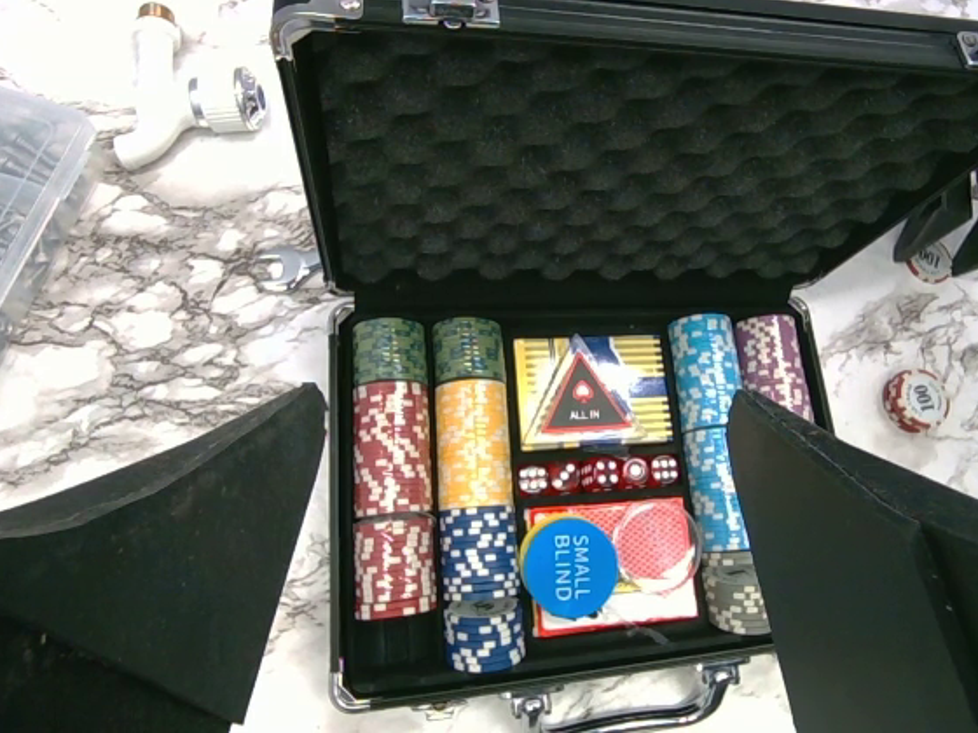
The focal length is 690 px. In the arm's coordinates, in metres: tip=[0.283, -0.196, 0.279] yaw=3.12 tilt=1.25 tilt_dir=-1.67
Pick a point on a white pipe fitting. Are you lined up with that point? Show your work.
White pipe fitting: pixel (224, 103)
Going straight down, the gripper lands at: (443, 510)
Error right in the picture ≈ -0.143 m
Error up in the picture ≈ 0.232 m
Picture right, in the arm's axes = (cos(yaw), sin(yaw)) = (cos(3.12), sin(3.12)) = (-1.000, 0.022)
Picture up, in the arm's axes = (-sin(yaw), cos(yaw)) = (-0.022, -1.000)
Move = error right × picture right + error up × picture up = -0.143 × (-1.000, 0.022) + 0.232 × (-0.022, -1.000) = (0.138, -0.235) m
Target = tip + move = (0.283, -0.196) + (0.138, -0.235) = (0.421, -0.431) m
Distance to move = √(0.138² + (-0.235)²) = 0.273 m
Lined up (within 0.02 m)? 0.273 ≥ 0.02, so no
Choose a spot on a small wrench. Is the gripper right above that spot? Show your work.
Small wrench: pixel (294, 262)
Going straight down, the gripper lands at: (443, 510)
Error right in the picture ≈ -0.095 m
Error up in the picture ≈ 0.147 m
Picture right, in the arm's axes = (cos(yaw), sin(yaw)) = (cos(3.12), sin(3.12)) = (-1.000, 0.022)
Picture up, in the arm's axes = (-sin(yaw), cos(yaw)) = (-0.022, -1.000)
Move = error right × picture right + error up × picture up = -0.095 × (-1.000, 0.022) + 0.147 × (-0.022, -1.000) = (0.092, -0.149) m
Target = tip + move = (0.283, -0.196) + (0.092, -0.149) = (0.375, -0.345) m
Distance to move = √(0.092² + (-0.149)²) = 0.175 m
Lined up (within 0.02 m)? 0.175 ≥ 0.02, so no
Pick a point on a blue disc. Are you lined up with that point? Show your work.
Blue disc: pixel (570, 568)
Going straight down, the gripper lands at: (443, 510)
Error right in the picture ≈ 0.067 m
Error up in the picture ≈ -0.028 m
Picture right, in the arm's axes = (cos(yaw), sin(yaw)) = (cos(3.12), sin(3.12)) = (-1.000, 0.022)
Picture up, in the arm's axes = (-sin(yaw), cos(yaw)) = (-0.022, -1.000)
Move = error right × picture right + error up × picture up = 0.067 × (-1.000, 0.022) + (-0.028) × (-0.022, -1.000) = (-0.066, 0.029) m
Target = tip + move = (0.283, -0.196) + (-0.066, 0.029) = (0.217, -0.167) m
Distance to move = √((-0.066)² + 0.029²) = 0.072 m
Lined up (within 0.02 m)? 0.072 ≥ 0.02, so no
